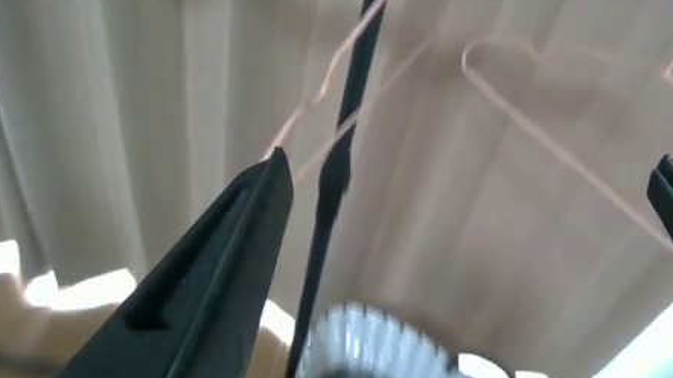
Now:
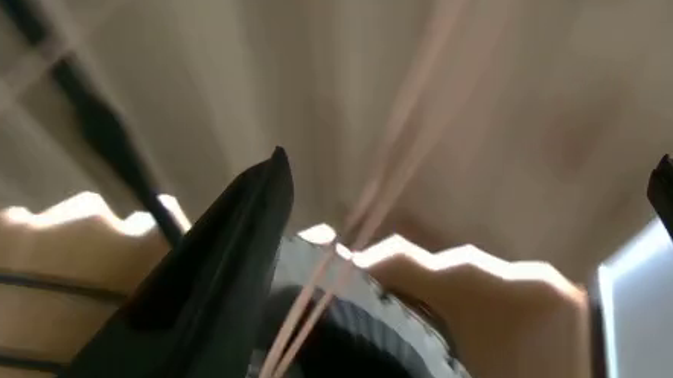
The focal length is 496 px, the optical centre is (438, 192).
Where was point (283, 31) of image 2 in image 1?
[384, 131]
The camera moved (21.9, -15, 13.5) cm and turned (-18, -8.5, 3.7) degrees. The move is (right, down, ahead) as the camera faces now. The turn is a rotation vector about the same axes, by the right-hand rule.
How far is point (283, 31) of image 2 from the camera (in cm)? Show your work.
In image 1: (384, 131)
Lens distortion: small
Without the rotation = (384, 131) rotated by (18, 8.5, -3.7) degrees = (447, -37)
Parallax in x = 447 - 283 = 164 px
Pixels from centre = 447 - 438 = 9 px
Depth = (focal length * move right - pixels from centre * move ahead) / parallax = (496 * 21.9 - 9 * 13.5) / 164 = (10862.4 - 121.5) / 164 = 10740.9 / 164 = 65.5 cm
